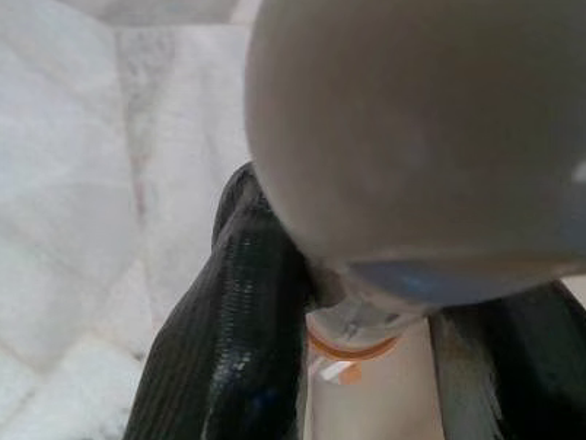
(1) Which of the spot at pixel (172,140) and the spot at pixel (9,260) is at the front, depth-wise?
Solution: Pretty sure it's the spot at pixel (9,260).
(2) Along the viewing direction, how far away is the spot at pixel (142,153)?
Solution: Around 0.832 m.
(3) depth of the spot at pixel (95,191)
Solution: Its depth is about 0.796 m.
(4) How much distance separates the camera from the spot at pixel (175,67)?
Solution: 0.890 m, roughly.
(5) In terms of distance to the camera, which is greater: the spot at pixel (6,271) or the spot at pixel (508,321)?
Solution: Farther: the spot at pixel (6,271)
